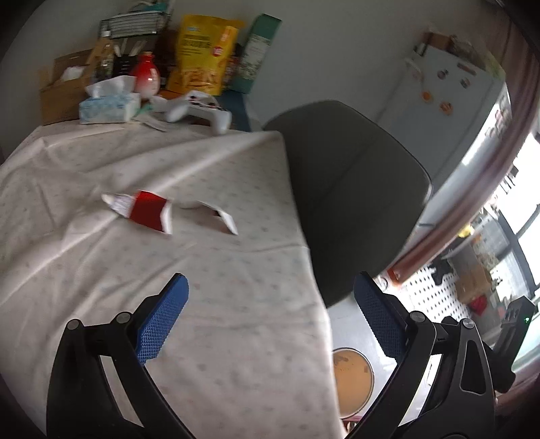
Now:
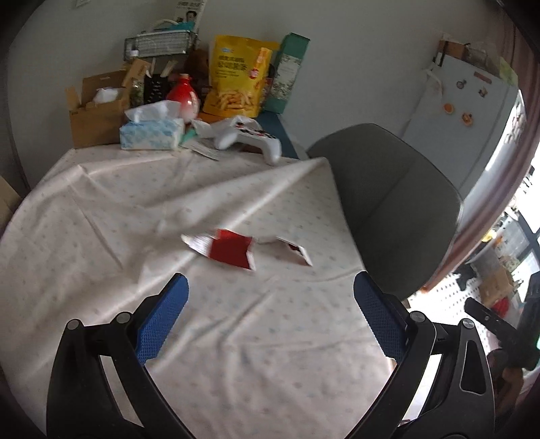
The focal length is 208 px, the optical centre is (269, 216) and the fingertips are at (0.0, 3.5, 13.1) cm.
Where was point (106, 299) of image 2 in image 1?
[37, 255]
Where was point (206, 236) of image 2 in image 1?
[128, 197]
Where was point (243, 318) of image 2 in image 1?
[149, 282]
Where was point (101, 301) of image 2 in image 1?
[33, 257]
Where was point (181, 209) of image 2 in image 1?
[113, 173]
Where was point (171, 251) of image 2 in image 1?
[95, 211]
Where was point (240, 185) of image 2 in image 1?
[175, 152]
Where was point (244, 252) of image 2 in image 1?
[159, 213]
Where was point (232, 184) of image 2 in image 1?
[167, 150]
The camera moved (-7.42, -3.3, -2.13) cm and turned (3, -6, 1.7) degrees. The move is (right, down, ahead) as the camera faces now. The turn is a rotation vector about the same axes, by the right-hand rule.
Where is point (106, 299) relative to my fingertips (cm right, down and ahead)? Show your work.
Same point in image 1: (37, 255)
Lens distortion: too large to triangulate
Estimated depth ≈ 16.3 cm
Right of the camera ≈ -18.1 cm
Down from the camera ≈ 9.2 cm
Offset = (right, down, depth) - fingertips = (-18.1, 9.2, 16.3) - (0.0, 3.5, 13.1) = (-18.1, 5.7, 3.2) cm
Would closing now pinch that exact spot? no
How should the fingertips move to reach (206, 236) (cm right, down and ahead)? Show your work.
Same point in image 1: (128, 197)
Lens distortion: too large to triangulate
Estimated depth ≈ 25.8 cm
Right of the camera ≈ -8.1 cm
Down from the camera ≈ 2.6 cm
Offset = (right, down, depth) - fingertips = (-8.1, 2.6, 25.8) - (0.0, 3.5, 13.1) = (-8.1, -0.9, 12.7) cm
Would closing now pinch that exact spot? no
